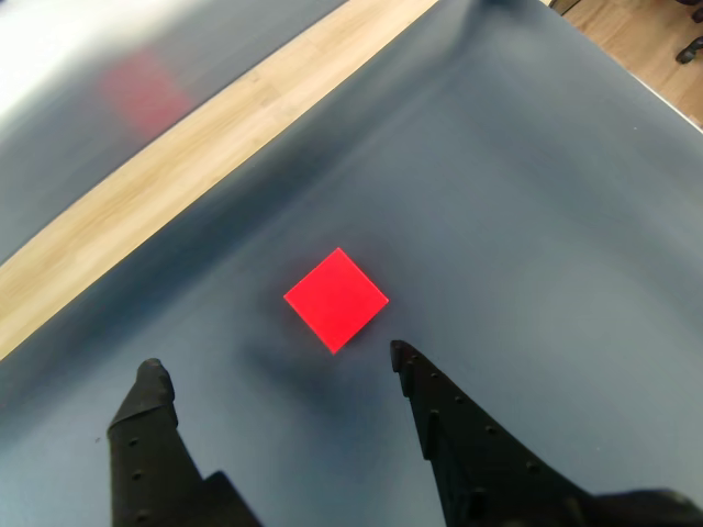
* **depth to point 445,265:** 6 inches
* **point 524,349 / point 492,380 distance:** 1 inch
* **d(point 445,265, point 482,290):** 1 inch
* **measured distance point 475,356 to point 523,358:** 1 inch
* **depth of point 523,358:** 6 inches
* **point 482,290 z distance from camera:** 6 inches
